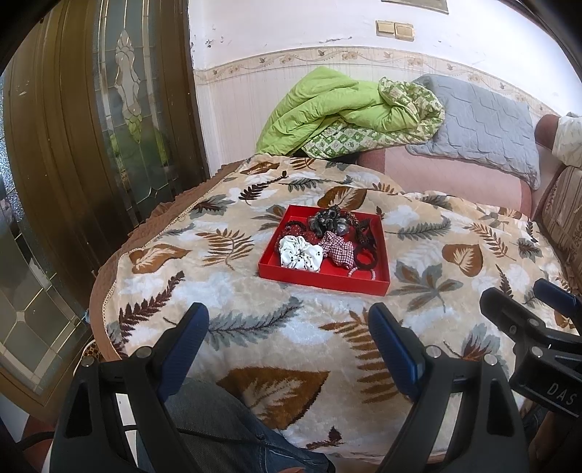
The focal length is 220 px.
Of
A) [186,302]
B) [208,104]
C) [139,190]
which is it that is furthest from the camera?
[208,104]

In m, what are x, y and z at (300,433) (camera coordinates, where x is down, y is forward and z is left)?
(0.241, 0.211, -0.014)

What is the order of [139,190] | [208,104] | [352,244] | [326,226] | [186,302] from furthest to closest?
[208,104]
[139,190]
[326,226]
[352,244]
[186,302]

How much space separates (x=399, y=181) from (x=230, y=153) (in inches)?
37.92

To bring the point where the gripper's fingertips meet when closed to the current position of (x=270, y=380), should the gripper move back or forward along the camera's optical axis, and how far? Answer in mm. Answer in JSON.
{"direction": "forward", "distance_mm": 132}

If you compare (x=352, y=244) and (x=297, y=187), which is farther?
(x=297, y=187)

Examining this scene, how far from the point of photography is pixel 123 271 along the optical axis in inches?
15.72

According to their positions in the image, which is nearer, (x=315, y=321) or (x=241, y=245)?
(x=315, y=321)

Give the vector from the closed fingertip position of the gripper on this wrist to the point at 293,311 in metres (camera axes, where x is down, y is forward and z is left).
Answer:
(0.071, 0.211, -0.006)

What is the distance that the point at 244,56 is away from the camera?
2.756 feet

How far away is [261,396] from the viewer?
0.820 feet

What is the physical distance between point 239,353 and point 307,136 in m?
0.791

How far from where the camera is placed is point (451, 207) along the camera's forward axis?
59.9 centimetres

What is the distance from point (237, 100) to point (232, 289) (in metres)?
1.079

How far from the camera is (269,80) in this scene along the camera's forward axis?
2.932 feet

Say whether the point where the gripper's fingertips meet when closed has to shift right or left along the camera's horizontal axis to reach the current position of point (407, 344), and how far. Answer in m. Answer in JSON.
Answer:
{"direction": "right", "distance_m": 0.048}

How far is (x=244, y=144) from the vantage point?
1.159m

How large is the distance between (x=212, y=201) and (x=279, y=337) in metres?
0.518

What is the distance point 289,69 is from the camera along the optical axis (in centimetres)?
83.1

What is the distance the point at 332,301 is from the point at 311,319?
0.159ft

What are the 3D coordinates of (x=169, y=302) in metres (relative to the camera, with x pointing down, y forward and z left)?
(0.108, 0.366, 0.223)

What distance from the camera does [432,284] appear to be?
1.237ft

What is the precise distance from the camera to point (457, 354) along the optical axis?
239 mm

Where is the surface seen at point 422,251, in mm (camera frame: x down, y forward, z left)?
(17, 461, -313)

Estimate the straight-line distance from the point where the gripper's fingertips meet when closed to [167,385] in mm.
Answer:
84

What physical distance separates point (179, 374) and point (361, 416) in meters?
0.263

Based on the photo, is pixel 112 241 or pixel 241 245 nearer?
pixel 241 245
